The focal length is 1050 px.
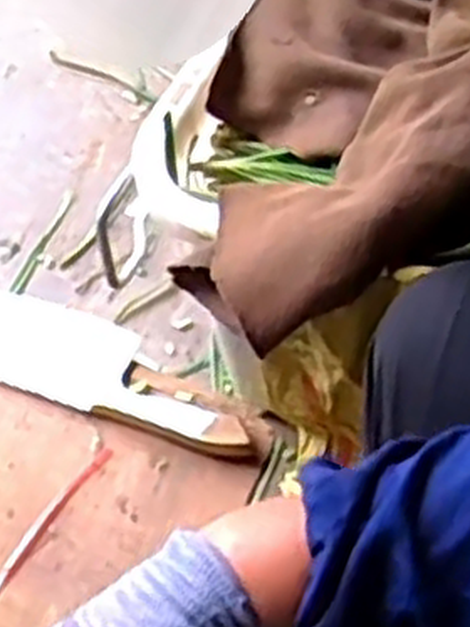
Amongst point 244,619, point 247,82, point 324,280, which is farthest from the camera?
point 247,82

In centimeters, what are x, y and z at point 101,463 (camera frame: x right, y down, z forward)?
(-9.2, 10.3, 74.0)

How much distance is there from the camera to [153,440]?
73.9cm

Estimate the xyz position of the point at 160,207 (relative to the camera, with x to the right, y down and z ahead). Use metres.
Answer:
(-0.052, -0.074, 0.724)

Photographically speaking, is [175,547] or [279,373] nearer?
[175,547]

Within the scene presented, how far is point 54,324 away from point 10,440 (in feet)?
0.307

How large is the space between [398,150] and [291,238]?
9.7cm

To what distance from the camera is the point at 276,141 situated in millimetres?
800

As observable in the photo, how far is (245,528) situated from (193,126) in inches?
16.72

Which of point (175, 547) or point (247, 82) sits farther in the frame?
point (247, 82)

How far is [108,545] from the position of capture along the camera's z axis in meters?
0.707

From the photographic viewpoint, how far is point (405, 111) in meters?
0.714

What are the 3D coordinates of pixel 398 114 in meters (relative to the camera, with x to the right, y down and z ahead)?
(0.114, -0.139, 0.719)

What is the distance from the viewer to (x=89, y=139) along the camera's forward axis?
50.20 inches

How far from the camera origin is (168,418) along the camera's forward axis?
28.87 inches

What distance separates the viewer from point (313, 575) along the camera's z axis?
413mm

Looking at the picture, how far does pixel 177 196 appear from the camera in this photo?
2.369ft

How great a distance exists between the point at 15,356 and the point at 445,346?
0.357 meters

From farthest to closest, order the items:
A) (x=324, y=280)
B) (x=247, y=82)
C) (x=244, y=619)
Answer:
(x=247, y=82) → (x=324, y=280) → (x=244, y=619)

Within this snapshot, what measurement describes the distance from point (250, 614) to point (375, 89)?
457 mm

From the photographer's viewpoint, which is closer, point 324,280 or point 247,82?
point 324,280

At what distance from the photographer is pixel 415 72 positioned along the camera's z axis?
0.723m

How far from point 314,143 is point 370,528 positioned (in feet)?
1.375
